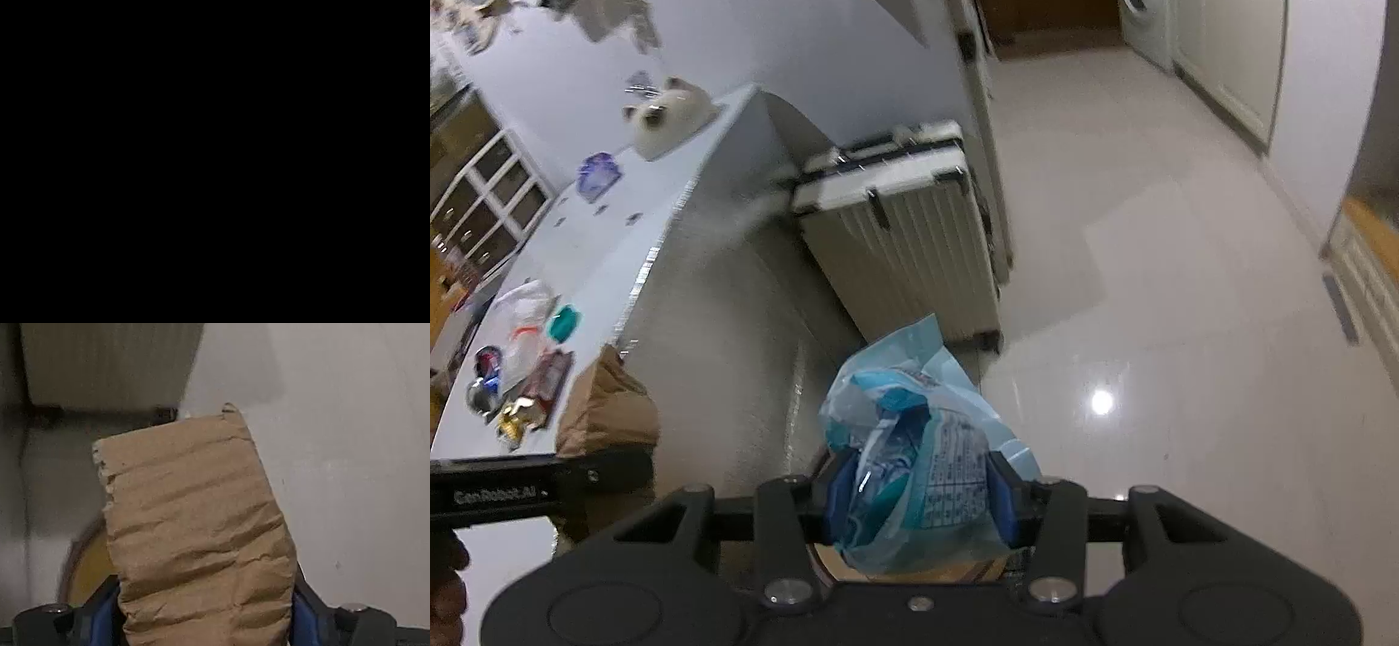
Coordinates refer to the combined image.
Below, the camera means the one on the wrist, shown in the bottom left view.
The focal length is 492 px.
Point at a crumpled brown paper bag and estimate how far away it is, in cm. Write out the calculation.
Pixel: (200, 538)
Edge pixels: (115, 573), (296, 558)
Span in the image = √((296 - 115)² + (573 - 558)²) = 182 px
True span ≈ 4.8 cm
Depth = focal length · true span / span in the image = 492 · 4.8 / 182 = 13.0 cm
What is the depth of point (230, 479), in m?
0.134
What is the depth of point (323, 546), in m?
1.094
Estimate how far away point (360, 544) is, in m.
1.118
